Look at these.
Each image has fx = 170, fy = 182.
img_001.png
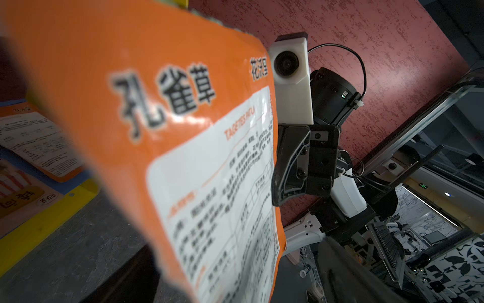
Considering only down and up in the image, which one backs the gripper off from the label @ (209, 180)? Down
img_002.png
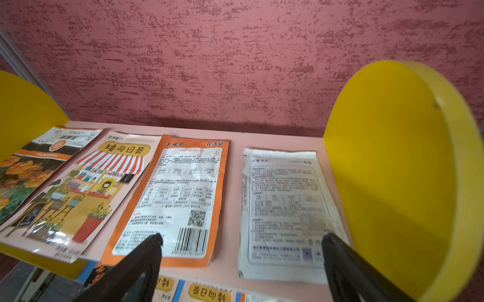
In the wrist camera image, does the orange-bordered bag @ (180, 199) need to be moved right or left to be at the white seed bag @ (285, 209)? Right
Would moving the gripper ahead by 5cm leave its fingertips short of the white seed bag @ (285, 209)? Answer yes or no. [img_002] Yes
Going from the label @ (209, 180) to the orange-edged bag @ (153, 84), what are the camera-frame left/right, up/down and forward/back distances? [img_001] Left 0.9cm, then up 2.0cm, then back 1.2cm
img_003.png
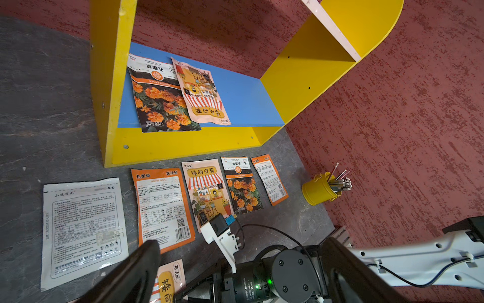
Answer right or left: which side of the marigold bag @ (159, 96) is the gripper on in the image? Right
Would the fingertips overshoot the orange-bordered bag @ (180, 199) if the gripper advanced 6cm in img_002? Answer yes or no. No
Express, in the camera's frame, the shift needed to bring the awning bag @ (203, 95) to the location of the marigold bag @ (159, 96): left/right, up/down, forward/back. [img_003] Left 6.7cm, then down 2.7cm, then back 7.6cm
